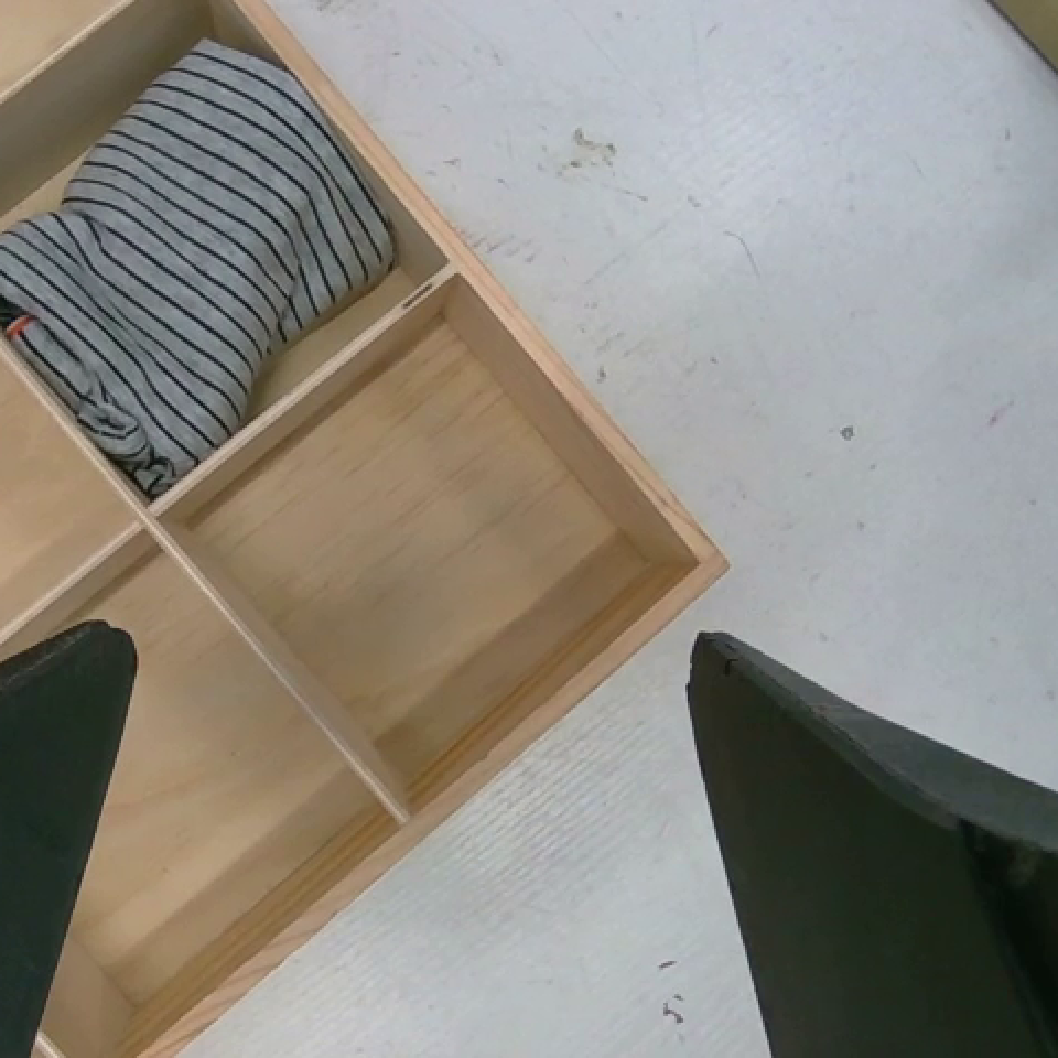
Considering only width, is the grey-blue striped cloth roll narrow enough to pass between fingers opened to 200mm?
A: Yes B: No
A
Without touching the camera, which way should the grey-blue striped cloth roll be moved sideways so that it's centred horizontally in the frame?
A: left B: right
B
